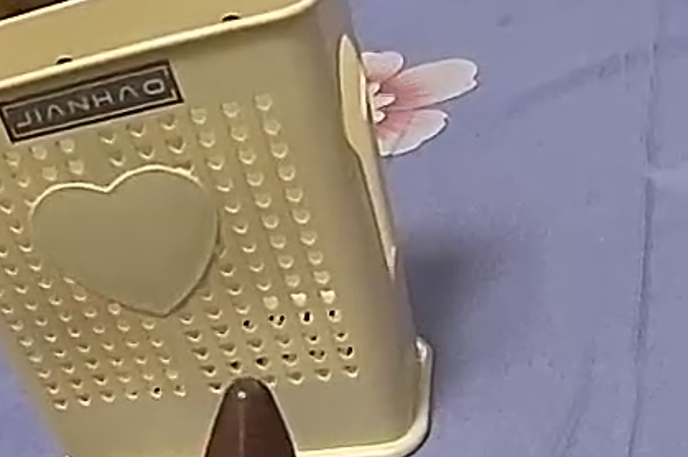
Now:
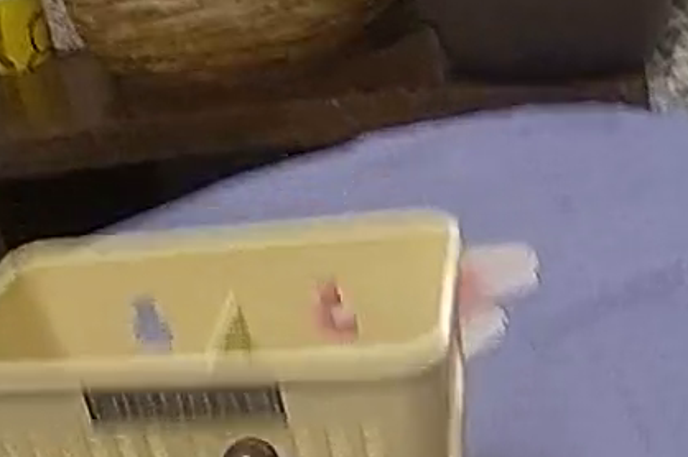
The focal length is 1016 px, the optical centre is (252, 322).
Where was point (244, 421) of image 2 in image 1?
[146, 110]
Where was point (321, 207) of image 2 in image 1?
hidden
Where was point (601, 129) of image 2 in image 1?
out of view
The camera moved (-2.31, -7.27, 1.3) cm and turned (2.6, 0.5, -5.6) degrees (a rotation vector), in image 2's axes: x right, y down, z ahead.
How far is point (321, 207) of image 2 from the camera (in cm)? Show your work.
Match in image 1: hidden, so can't triangulate
Depth ≈ 64.6 cm
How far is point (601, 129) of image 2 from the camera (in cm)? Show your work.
Match in image 1: out of view, so can't triangulate
Depth ≈ 63.3 cm
